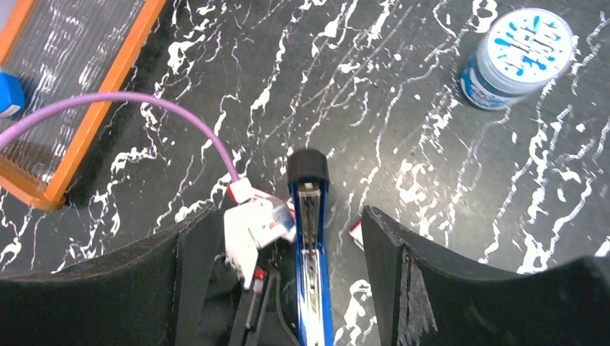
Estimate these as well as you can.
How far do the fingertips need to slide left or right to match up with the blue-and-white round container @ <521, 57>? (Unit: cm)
right by 18.2
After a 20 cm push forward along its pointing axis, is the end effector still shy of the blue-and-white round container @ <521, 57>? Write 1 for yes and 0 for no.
0
